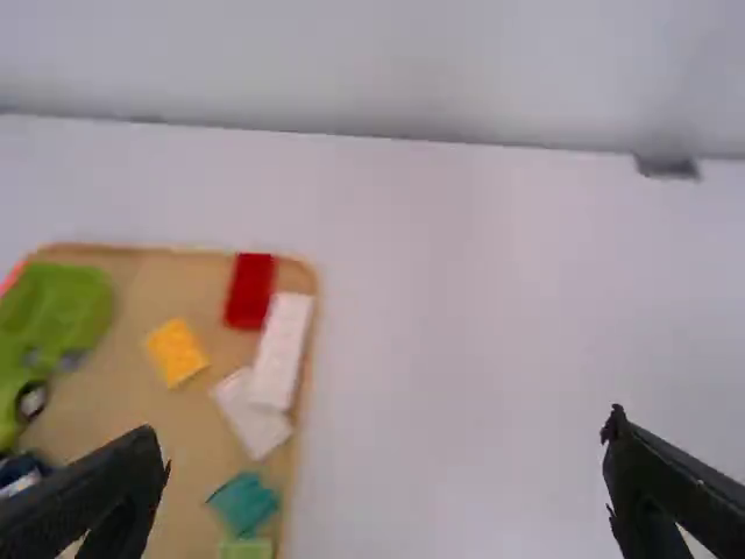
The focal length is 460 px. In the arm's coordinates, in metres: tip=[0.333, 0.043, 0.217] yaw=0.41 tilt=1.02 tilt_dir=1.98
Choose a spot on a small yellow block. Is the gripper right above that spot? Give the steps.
Small yellow block: at (171, 344)
Where the gripper would land: (383, 533)
Offset right in the image: about -0.163 m
Offset up in the image: about 0.127 m
Image right, in the arm's axes = (cos(yaw), sin(yaw)) = (cos(0.41), sin(0.41)) = (0.917, 0.399)
Image up, in the arm's axes = (-sin(yaw), cos(yaw)) = (-0.399, 0.917)
Move = offset right * image right + offset up * image up = -0.163 * (0.917, 0.399) + 0.127 * (-0.399, 0.917) = (-0.200, 0.051) m
New position = tip + move = (0.333, 0.043) + (-0.200, 0.051) = (0.133, 0.094) m
Length of the move = sqrt((-0.200)^2 + 0.051^2) = 0.206 m
Lined up (within 0.02 m)? 0.206 >= 0.02, so no
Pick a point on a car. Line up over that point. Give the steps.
Car: at (58, 305)
Where the gripper would land: (383, 533)
Offset right in the image: about -0.261 m
Offset up in the image: about 0.159 m
Image right, in the arm's axes = (cos(yaw), sin(yaw)) = (cos(0.41), sin(0.41)) = (0.917, 0.399)
Image up, in the arm's axes = (-sin(yaw), cos(yaw)) = (-0.399, 0.917)
Move = offset right * image right + offset up * image up = -0.261 * (0.917, 0.399) + 0.159 * (-0.399, 0.917) = (-0.303, 0.042) m
New position = tip + move = (0.333, 0.043) + (-0.303, 0.042) = (0.030, 0.085) m
Length of the move = sqrt((-0.303)^2 + 0.042^2) = 0.306 m
Already lined up (within 0.02 m)? 0.306 >= 0.02, so no
